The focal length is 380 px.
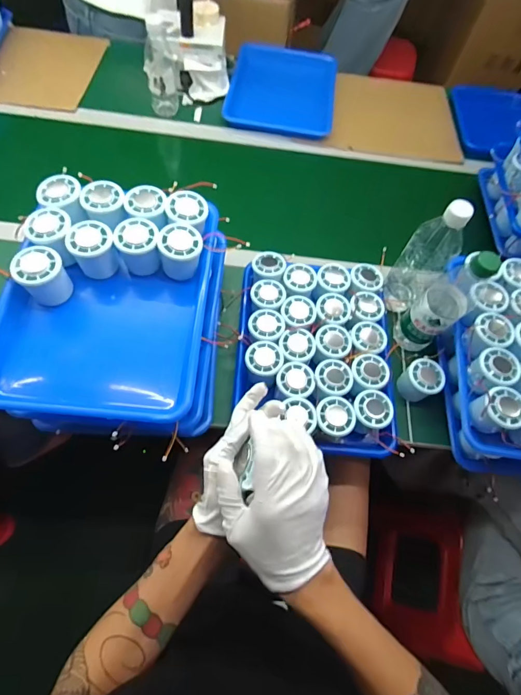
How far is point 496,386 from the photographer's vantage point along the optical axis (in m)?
0.515

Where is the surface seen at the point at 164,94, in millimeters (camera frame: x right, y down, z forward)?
(-211, -557, 841)

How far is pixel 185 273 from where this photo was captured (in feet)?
1.772

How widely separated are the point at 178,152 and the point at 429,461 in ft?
3.294

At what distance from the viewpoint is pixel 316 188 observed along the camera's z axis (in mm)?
865

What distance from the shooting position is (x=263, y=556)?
0.330 metres

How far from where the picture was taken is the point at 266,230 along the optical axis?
0.972 meters

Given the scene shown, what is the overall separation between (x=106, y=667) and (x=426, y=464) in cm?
83.6

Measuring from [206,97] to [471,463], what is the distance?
3.129 feet

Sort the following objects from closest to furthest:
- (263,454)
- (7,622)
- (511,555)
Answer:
1. (263,454)
2. (511,555)
3. (7,622)

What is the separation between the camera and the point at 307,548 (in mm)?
339

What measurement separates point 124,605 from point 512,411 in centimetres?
51.5

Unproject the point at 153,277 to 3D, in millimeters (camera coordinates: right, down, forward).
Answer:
(-154, -101, 550)

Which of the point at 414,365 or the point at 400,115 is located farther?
the point at 400,115

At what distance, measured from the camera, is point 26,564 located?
1.195 metres

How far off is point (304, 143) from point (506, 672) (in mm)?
1081

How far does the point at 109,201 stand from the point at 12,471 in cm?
108.6

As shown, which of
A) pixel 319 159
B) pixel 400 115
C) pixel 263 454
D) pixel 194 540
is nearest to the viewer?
pixel 263 454

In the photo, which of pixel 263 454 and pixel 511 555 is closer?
pixel 263 454

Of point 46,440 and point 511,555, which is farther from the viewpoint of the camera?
point 46,440

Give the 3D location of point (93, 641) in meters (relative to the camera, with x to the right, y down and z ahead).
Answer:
(-0.157, 0.275, 0.358)

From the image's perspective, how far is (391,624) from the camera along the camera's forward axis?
0.989 m

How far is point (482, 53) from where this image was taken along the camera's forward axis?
4.877 ft
